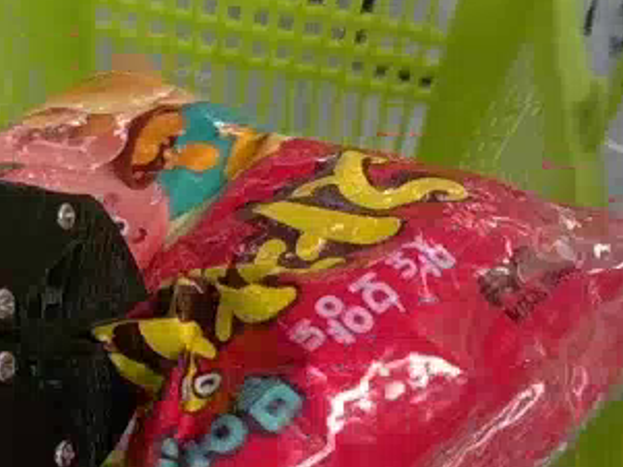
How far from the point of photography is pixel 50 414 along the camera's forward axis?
0.147 metres

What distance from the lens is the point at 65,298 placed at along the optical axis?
155 mm

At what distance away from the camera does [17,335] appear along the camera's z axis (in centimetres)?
14.1

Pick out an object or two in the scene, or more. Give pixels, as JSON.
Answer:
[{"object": "red snack bag", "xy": [371, 377]}, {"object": "pinkish bag", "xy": [87, 162]}]

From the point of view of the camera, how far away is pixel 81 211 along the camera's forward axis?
15.5 cm
